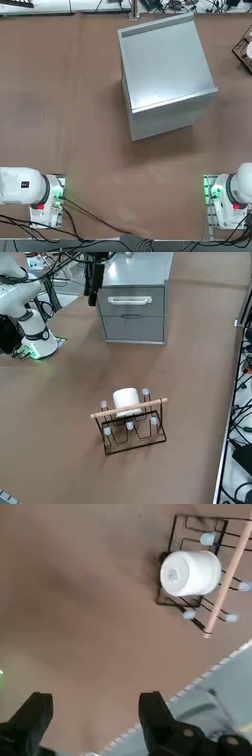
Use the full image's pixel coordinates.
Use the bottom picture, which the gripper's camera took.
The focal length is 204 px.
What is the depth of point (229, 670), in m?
1.861
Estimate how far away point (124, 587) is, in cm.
55.0
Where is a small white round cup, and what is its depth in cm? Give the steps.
Pixel: (191, 573)
Edge pixels: (159, 573), (221, 573)
Span in the image = 221 - 159 = 62 px
Actual span: about 12.1 cm
Distance = focal length * actual span / span in the image = 204 * 12.1 / 62 = 39.8 cm
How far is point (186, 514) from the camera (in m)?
0.474
